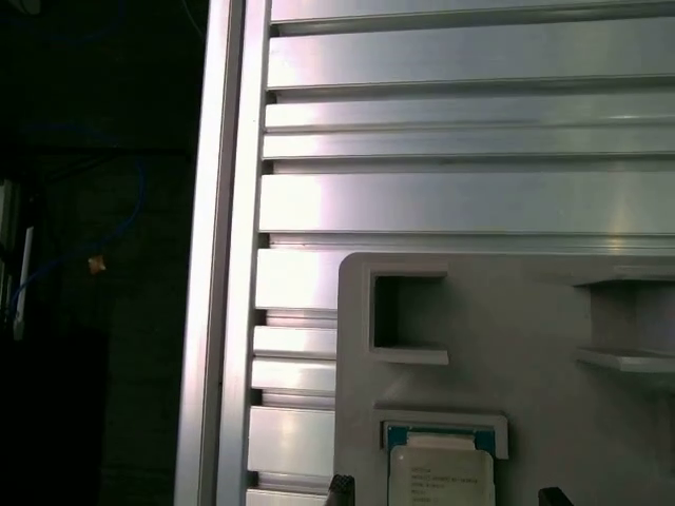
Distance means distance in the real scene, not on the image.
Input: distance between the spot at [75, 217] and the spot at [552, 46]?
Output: About 1101 millimetres
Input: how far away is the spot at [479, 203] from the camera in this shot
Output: About 206 millimetres
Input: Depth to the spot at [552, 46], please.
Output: About 207 millimetres
